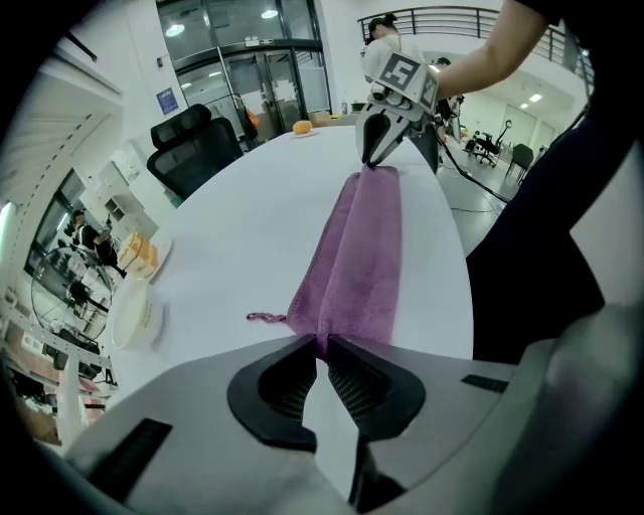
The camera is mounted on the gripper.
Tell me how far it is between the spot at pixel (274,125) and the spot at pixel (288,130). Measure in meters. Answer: 0.393 m.
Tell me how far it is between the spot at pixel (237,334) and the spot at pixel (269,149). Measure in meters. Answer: 0.679 m.
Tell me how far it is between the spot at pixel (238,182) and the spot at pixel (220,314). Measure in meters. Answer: 0.363 m.
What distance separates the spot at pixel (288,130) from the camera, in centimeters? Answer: 313.7 cm.
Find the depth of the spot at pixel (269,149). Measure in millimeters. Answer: 535 mm.
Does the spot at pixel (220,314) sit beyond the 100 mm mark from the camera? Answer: Yes.
